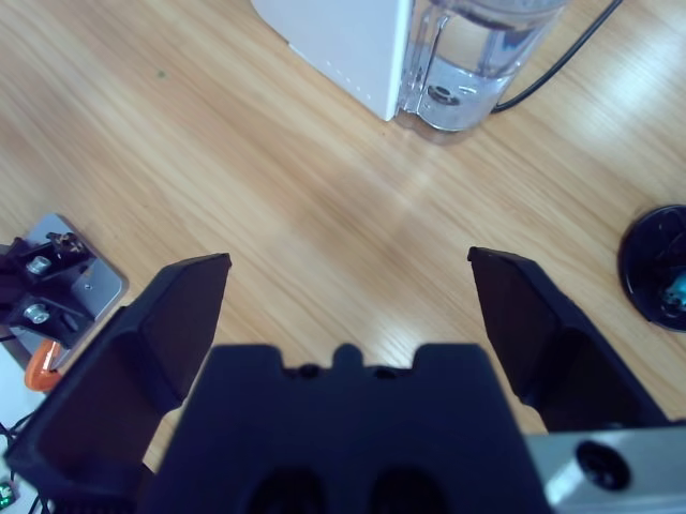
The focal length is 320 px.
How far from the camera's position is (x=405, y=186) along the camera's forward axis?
292mm

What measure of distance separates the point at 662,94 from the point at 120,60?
530mm

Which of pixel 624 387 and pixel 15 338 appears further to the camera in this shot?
pixel 15 338

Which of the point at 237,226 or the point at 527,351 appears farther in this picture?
the point at 237,226

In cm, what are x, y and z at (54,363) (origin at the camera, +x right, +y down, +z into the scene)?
(-27.2, 8.4, 28.5)

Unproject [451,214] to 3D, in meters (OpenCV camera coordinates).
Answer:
(0.091, -0.052, 0.288)

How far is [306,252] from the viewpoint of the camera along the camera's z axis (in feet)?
0.955

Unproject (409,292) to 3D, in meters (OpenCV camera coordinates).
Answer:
(0.052, 0.019, 0.284)

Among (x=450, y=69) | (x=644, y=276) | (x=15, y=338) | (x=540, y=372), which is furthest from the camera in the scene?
(x=15, y=338)

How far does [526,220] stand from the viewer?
11.18 inches

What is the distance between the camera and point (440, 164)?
11.49 inches

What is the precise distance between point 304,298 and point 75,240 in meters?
0.214

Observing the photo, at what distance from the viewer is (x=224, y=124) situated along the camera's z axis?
0.305 m

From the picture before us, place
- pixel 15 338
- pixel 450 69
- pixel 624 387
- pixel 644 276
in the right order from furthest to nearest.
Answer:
1. pixel 15 338
2. pixel 644 276
3. pixel 450 69
4. pixel 624 387

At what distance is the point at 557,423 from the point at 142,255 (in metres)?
0.335

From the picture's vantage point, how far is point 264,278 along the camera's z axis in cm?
29.1

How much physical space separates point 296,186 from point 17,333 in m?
0.295

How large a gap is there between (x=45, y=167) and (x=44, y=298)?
5.75 inches

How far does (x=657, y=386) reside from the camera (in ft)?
0.875

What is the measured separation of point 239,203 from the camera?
29.8 centimetres

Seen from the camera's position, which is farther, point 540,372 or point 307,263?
point 307,263

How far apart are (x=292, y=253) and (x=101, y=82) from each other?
265mm

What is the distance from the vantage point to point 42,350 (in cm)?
27.6
